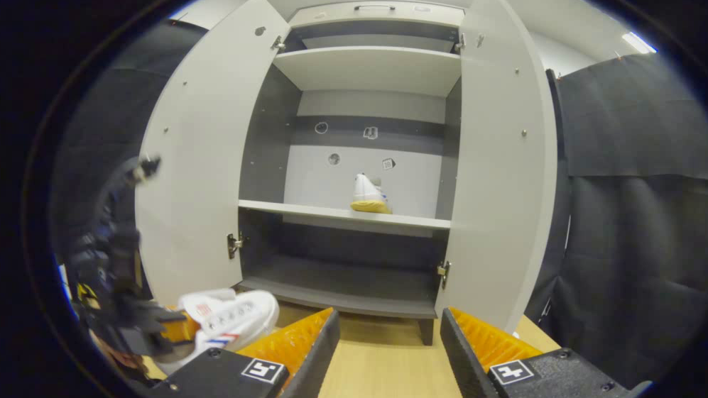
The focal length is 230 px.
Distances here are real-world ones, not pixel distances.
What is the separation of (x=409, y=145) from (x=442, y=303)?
51.9 cm

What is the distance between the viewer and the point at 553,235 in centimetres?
73.6

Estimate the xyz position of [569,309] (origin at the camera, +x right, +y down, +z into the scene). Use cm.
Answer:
(99.8, 56.4, 56.9)

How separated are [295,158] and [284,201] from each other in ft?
0.550

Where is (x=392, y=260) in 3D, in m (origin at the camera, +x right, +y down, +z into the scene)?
(0.115, 0.213, 0.662)

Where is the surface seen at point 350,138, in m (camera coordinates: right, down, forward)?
(-0.016, -0.220, 0.708)

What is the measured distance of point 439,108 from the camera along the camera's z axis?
25.57 inches

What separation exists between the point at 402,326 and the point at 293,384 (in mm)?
539

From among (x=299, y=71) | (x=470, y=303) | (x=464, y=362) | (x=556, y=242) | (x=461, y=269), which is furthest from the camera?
(x=556, y=242)

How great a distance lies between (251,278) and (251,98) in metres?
0.485

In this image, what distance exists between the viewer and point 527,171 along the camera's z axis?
0.542 ft

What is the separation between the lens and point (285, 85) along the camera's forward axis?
0.601 m

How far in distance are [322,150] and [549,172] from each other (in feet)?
2.178

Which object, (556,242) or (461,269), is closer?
(461,269)

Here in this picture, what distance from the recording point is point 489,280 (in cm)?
20.7

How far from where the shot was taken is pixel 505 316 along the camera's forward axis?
0.153m

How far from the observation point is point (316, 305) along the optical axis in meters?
0.408

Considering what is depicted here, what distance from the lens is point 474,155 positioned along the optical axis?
0.317 metres

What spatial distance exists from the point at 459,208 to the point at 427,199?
30.6 centimetres

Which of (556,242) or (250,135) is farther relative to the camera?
(556,242)

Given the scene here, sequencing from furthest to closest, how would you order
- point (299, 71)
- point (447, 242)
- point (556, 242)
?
point (556, 242) → point (299, 71) → point (447, 242)

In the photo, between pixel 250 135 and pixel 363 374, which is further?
pixel 250 135

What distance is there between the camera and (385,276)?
1.856ft
